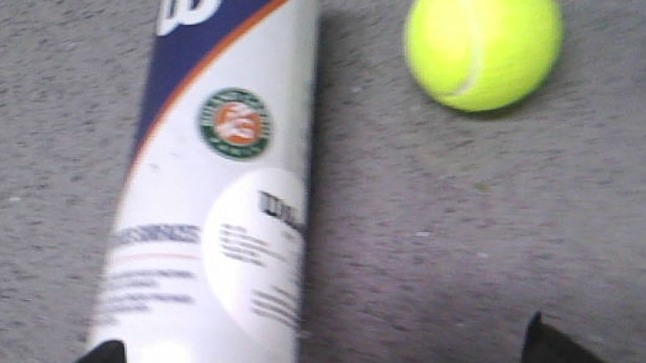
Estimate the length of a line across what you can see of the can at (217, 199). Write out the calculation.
Actual size ≈ 7.0 cm
Endpoints: (122, 194), (306, 205)
Apparent size = √((306 - 122)² + (205 - 194)²) = 184 px
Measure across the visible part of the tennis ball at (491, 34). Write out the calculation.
Actual size ≈ 6.7 cm
Endpoints: (404, 34), (561, 34)
Apparent size = 561 - 404 = 157 px
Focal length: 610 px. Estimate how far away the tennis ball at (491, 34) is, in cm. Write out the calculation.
Distance = focal length × actual size / apparent size = 610 × 6.7 / 157 = 26.0 cm
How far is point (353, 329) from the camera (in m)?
0.26
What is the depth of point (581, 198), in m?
0.28
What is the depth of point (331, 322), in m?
0.26
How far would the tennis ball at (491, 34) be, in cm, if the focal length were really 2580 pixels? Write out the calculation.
Distance = focal length × actual size / apparent size = 2580 × 6.7 / 157 = 110.1 cm
